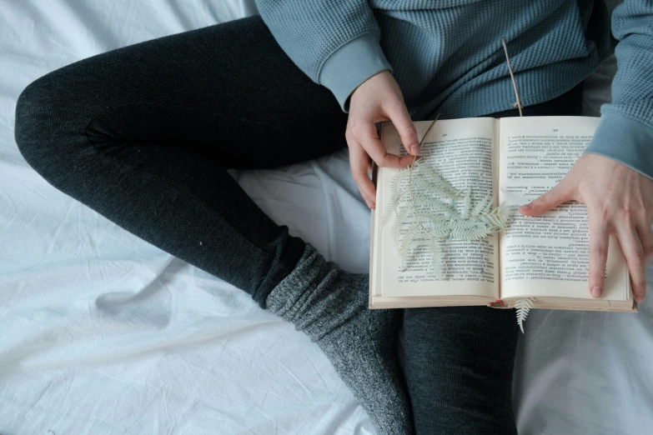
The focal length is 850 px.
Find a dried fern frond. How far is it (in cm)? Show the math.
Location: (436, 212)
Edge pixels: (389, 200), (504, 227)
Span in pixels = √((504 - 389)² + (227 - 200)²) = 118 px
Real span ≈ 12.0 cm
Distance = focal length · real span / span in pixels = 850 · 12.0 / 118 = 86.4 cm
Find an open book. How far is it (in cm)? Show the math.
Location: (504, 252)
Edge pixels: (372, 219), (617, 242)
Span in pixels = √((617 - 372)² + (242 - 219)²) = 246 px
Real span ≈ 24.7 cm
Distance = focal length · real span / span in pixels = 850 · 24.7 / 246 = 85.3 cm
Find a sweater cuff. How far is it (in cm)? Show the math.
Location: (353, 67)
Edge pixels: (329, 90), (378, 42)
Span in pixels = √((378 - 329)² + (90 - 42)²) = 69 px
Real span ≈ 7.4 cm
Distance = focal length · real span / span in pixels = 850 · 7.4 / 69 = 91.2 cm
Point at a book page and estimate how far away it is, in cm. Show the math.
Location: (555, 230)
Edge pixels: (534, 117), (560, 295)
Span in pixels = √((560 - 534)² + (295 - 117)²) = 180 px
Real span ≈ 18.0 cm
Distance = focal length · real span / span in pixels = 850 · 18.0 / 180 = 85.0 cm
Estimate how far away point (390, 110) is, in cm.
89.4
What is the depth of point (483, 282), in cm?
84.1
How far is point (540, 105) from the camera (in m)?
0.973
